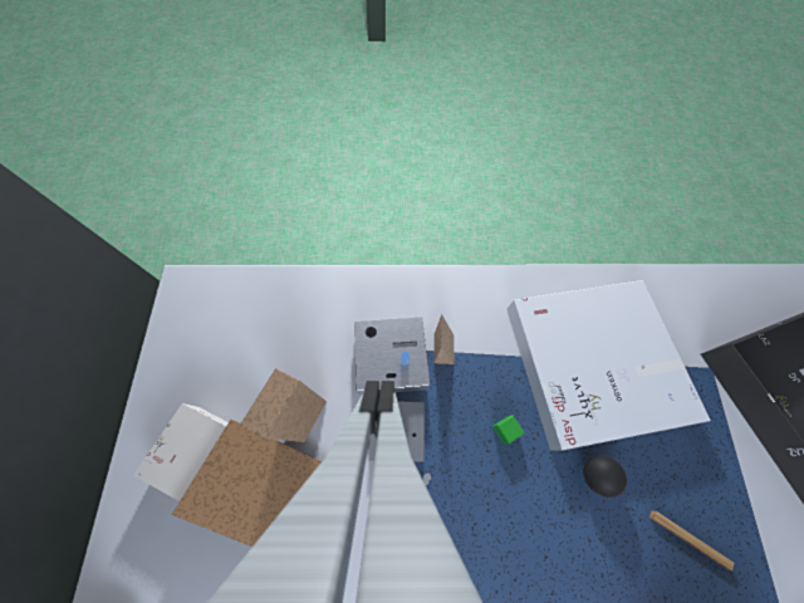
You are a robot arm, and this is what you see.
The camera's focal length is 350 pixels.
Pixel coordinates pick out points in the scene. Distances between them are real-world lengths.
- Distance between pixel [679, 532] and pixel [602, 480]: 0.11 metres
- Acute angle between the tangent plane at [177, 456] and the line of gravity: 90 degrees
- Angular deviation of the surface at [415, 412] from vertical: 90 degrees
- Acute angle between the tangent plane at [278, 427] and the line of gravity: 1 degree
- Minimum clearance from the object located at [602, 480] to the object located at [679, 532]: 0.05 metres
